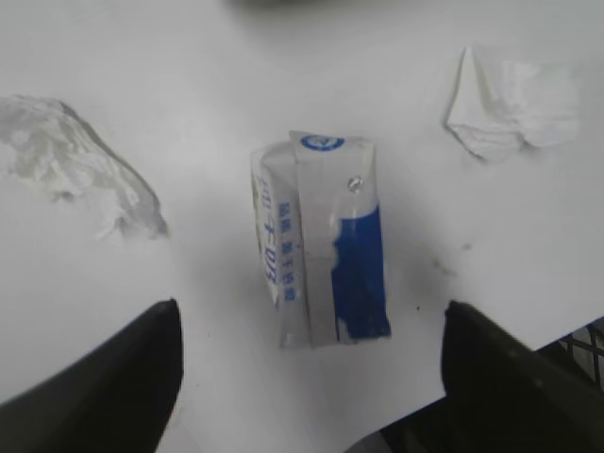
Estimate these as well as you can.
How far is the milk located at 322,249 from where the picture was taken? Answer in a sentence.
The depth of the milk located at 322,249 is 150 millimeters.
Please report the distance between the lens and the surface at 341,164. Answer in a sentence.
Looking through the camera, the surface at 341,164 is about 145 millimeters away.
how far is it the surface at 327,99 to the milk located at 322,249
Answer in a sentence.
The distance of the surface at 327,99 from the milk located at 322,249 is about 121 millimeters.
the depth at the surface at 359,130? Answer in a sentence.
The surface at 359,130 is at a depth of 251 millimeters.
the camera and the surface at 327,99 more than 190 millimeters apart?
Yes
